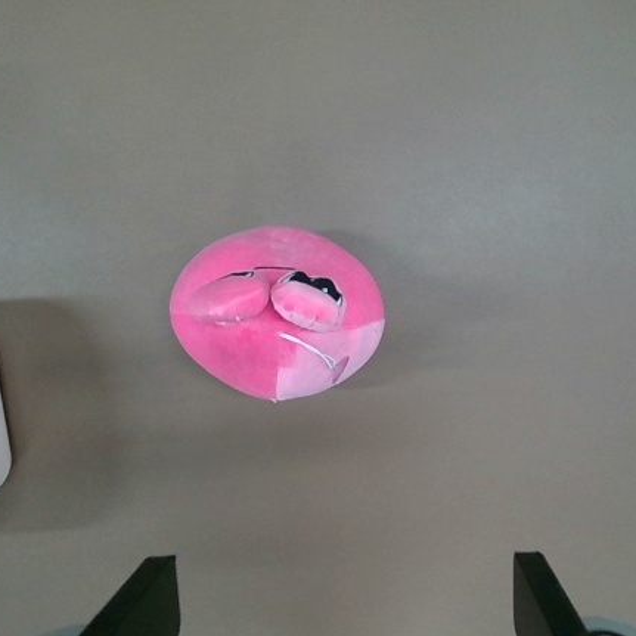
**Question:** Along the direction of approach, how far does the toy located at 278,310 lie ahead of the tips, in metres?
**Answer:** About 0.263 metres.

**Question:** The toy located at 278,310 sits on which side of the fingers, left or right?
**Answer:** Easy: left.

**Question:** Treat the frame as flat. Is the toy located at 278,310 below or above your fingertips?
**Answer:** In the frame, the toy located at 278,310 is above the fingertips.

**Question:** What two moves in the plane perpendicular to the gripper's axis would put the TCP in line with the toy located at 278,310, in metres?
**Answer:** Shift 0.064 metres to the left and 0.063 metres up.

